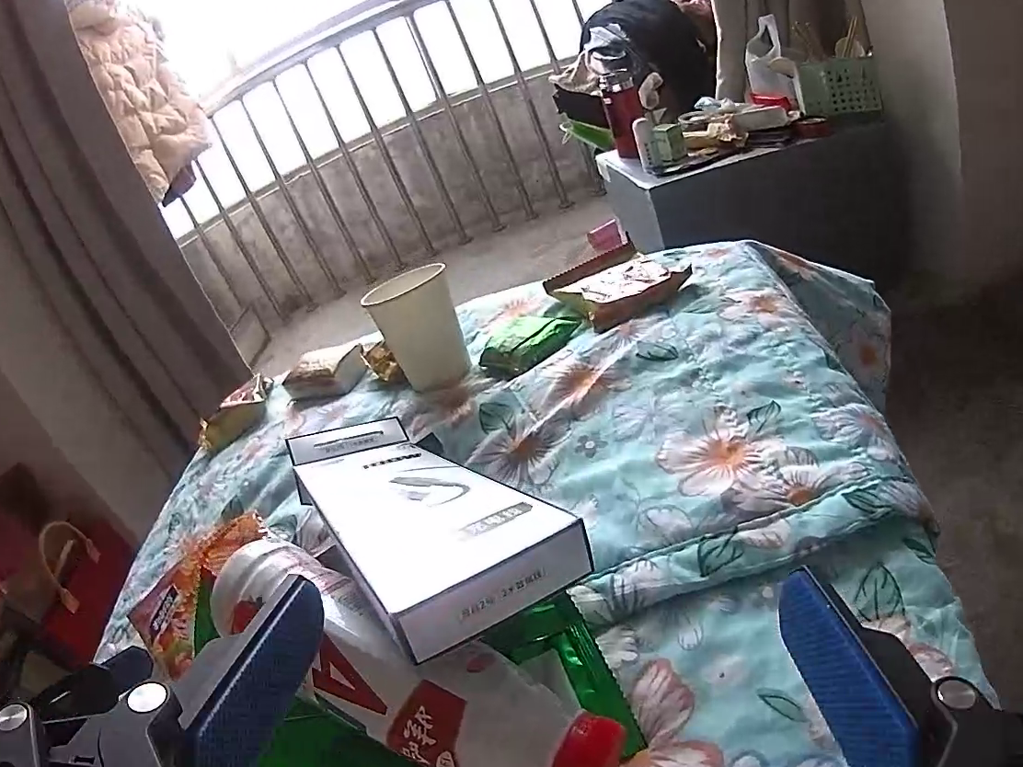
Using the wrist camera's axes, express the position of the paper cup at (412,310) relative to the white box at (448,551) as left/right, up/down and forward/back distances.
1. 6.4 centimeters left, 13.1 centimeters down, 20.3 centimeters forward 2. 6.4 centimeters right, 13.1 centimeters up, 20.3 centimeters forward 3. 6.4 centimeters right, 13.1 centimeters down, 20.3 centimeters forward 4. 6.4 centimeters left, 13.1 centimeters up, 20.3 centimeters forward

4

Is the 4.6 centimeters finger gap too small to fit the paper cup?
1. Yes 2. No

1

